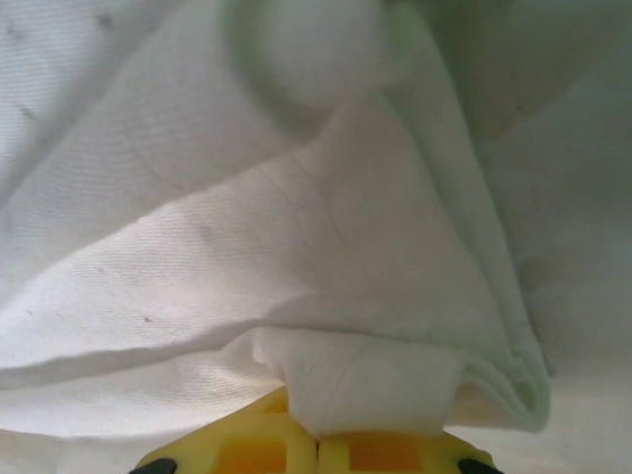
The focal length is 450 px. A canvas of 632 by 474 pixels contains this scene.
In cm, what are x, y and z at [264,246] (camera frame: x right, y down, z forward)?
(-0.8, 0.2, 7.2)

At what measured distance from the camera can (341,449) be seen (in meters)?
0.07

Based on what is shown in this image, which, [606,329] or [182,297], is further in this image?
[182,297]

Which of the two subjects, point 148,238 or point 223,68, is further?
point 148,238

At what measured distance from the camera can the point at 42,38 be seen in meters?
0.07

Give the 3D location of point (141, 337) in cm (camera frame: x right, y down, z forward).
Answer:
(-4.2, 2.4, 10.6)

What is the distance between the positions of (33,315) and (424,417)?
101 mm

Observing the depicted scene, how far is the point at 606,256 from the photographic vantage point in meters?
0.06

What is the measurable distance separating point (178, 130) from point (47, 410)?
0.13 meters

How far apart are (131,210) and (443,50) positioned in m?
0.06

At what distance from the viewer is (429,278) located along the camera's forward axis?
0.07 m

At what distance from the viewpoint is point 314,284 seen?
0.07m

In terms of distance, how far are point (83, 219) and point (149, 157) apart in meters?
0.03

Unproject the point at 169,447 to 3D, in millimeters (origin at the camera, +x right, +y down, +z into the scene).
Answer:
(-22, 32, 68)

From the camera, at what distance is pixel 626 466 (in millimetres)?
87

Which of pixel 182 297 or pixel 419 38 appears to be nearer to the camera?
pixel 419 38

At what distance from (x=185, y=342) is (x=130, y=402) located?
0.04 metres

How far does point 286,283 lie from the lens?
0.08 meters

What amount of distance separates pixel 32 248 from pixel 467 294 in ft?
0.28

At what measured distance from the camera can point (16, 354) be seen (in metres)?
0.14

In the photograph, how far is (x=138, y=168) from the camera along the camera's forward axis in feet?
0.22
